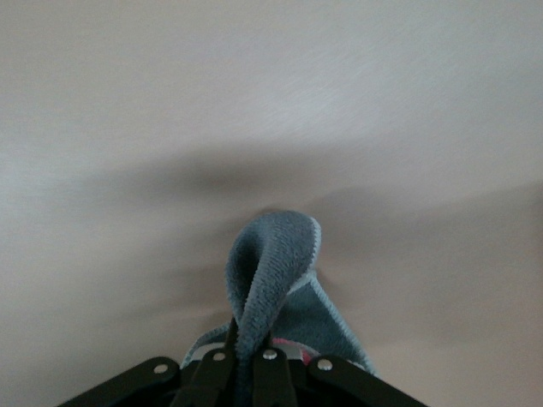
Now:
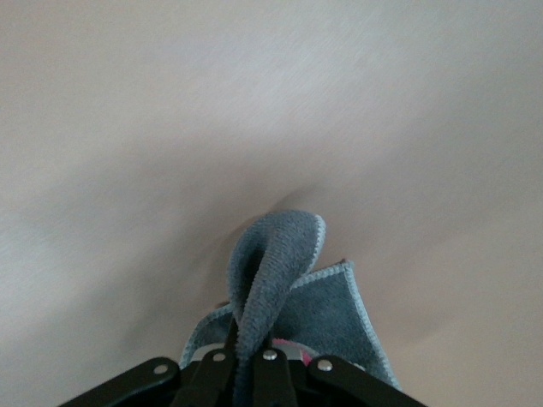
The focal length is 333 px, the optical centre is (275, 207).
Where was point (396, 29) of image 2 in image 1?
[197, 127]
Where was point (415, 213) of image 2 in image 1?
[183, 272]
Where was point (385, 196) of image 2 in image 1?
[161, 250]
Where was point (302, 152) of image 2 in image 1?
[103, 195]
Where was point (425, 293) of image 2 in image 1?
[179, 338]
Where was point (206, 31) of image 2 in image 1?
[51, 81]
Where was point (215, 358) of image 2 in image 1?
on the gripper
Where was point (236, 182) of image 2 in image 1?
[47, 199]
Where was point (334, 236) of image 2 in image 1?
[114, 266]
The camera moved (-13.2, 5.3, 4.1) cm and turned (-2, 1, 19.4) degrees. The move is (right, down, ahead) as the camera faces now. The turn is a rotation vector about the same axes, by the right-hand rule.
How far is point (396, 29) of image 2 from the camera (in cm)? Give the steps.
Match in image 1: (197, 127)
Lens distortion: small
Without the rotation = (197, 127) rotated by (2, -1, -19.4) degrees = (166, 146)
Shift in x = 166 − 396 = -230 px
Pixels from centre = 166 − 275 = -109 px
Depth = (focal length × move right − pixels from centre × move ahead) ÷ shift = (333 × (-13.2) − (-109) × 4.1) ÷ (-230) = (-4395.6 − (-446.9)) ÷ (-230) = -3948.7 ÷ (-230) = 17.2 cm
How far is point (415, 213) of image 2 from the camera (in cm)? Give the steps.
Match in image 1: (183, 272)
Lens distortion: small
Without the rotation = (183, 272) rotated by (2, -1, -19.4) degrees = (202, 288)
Shift in x = 202 − 415 = -213 px
Pixels from centre = 202 − 275 = -73 px
Depth = (focal length × move right − pixels from centre × move ahead) ÷ shift = (333 × (-13.2) − (-73) × 4.1) ÷ (-213) = (-4395.6 − (-299.3)) ÷ (-213) = -4096.3 ÷ (-213) = 19.2 cm
